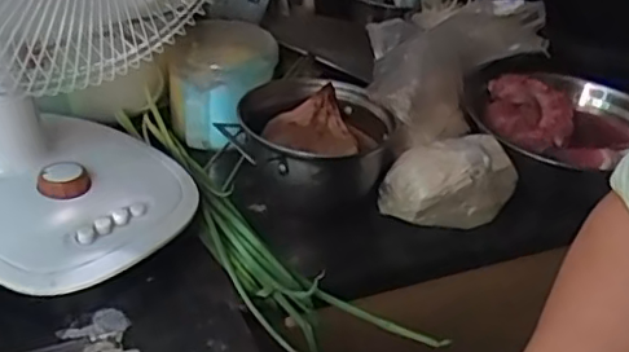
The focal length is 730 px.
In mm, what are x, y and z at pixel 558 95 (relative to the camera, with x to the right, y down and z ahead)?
(285, -94, 850)

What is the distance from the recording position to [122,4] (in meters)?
0.523

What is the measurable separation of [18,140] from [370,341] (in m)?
0.393

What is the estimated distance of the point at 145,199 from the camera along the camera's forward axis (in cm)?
63.0

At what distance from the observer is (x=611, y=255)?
379 mm

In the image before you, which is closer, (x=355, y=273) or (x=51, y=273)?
(x=51, y=273)

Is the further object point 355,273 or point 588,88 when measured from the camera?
point 588,88

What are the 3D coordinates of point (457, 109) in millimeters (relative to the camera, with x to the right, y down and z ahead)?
(158, -74, 806)

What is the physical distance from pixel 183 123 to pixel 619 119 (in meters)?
0.491

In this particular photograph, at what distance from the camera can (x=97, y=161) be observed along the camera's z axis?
2.118ft

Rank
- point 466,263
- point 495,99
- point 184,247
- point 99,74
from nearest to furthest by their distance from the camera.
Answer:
1. point 99,74
2. point 184,247
3. point 466,263
4. point 495,99

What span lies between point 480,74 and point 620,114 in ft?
0.547

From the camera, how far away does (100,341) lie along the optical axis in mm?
559

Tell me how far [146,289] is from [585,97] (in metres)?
0.558

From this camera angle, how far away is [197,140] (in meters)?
0.776

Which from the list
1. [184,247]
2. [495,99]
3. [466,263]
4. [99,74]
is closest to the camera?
[99,74]

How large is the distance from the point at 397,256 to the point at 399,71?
0.191 meters

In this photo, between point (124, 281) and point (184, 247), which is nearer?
point (124, 281)

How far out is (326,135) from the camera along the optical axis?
75.6cm

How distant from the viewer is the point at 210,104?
758mm

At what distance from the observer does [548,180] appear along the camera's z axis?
737 millimetres

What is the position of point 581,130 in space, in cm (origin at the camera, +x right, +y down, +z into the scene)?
(31.0, -5.3, 84.5)

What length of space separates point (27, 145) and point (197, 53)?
221mm
